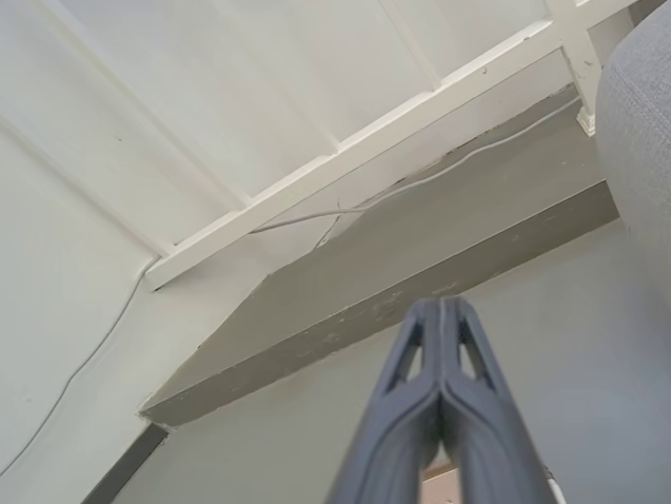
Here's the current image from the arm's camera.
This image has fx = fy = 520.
[INFO] depth order point (662, 160) vs point (172, 431) - farther: point (172, 431)
[INFO] point (605, 489)-point (60, 480) closer to camera: point (605, 489)
[INFO] line length point (60, 480) to point (82, 304): 33.4 centimeters
[INFO] distance from point (172, 431) to point (355, 3): 88.2 centimeters
